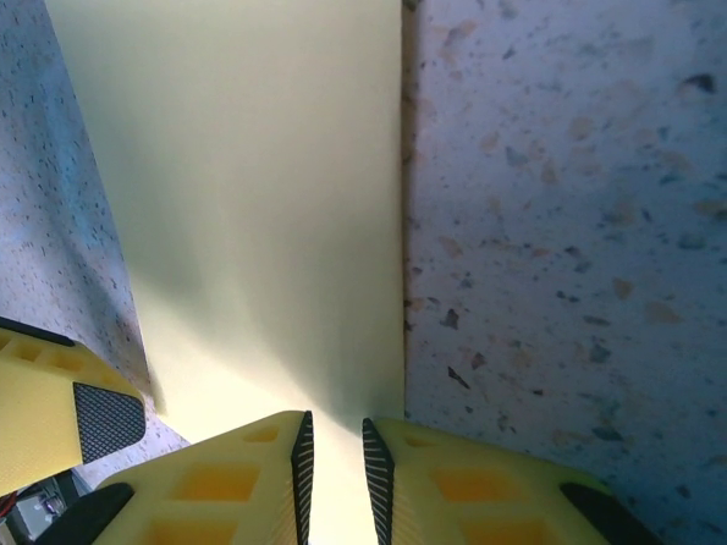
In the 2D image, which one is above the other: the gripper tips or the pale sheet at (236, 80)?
The pale sheet at (236, 80)
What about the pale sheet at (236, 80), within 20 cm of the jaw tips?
Yes
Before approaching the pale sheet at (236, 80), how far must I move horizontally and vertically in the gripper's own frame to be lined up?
1.9 cm left; 6.3 cm up
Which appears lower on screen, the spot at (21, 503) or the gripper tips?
The spot at (21, 503)
